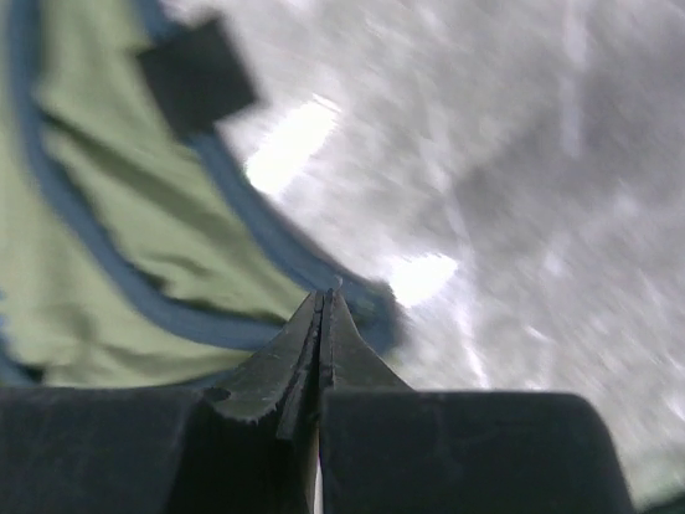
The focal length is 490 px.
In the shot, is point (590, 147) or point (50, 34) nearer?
point (590, 147)

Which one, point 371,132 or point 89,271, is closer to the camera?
point 371,132

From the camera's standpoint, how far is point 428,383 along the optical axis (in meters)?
0.211

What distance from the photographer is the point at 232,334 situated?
22.3 centimetres

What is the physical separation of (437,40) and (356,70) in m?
0.029

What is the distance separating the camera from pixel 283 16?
0.171 meters

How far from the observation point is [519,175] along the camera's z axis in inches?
6.75

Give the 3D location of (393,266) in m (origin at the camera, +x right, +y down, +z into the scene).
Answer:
(0.020, 0.004, 0.195)

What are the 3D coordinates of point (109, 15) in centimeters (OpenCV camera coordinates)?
(-9.1, -9.4, 18.6)

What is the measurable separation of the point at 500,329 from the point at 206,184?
0.438 ft

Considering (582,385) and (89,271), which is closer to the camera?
(582,385)

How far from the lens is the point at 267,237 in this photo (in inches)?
8.00

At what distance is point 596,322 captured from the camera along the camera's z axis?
0.184 m

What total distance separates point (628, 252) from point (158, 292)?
19.6cm

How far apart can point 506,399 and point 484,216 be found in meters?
0.154

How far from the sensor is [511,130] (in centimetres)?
16.7

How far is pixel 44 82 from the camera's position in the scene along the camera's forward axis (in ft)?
0.665

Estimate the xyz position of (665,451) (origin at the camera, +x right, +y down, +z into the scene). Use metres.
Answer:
(0.130, 0.078, 0.196)

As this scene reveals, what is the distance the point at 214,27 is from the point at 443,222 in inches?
4.42

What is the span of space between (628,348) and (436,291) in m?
0.075

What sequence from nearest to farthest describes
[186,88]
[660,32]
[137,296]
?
[660,32] < [186,88] < [137,296]

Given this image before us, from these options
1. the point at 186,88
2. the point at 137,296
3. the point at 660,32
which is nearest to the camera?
the point at 660,32

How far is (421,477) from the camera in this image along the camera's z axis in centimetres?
3.1
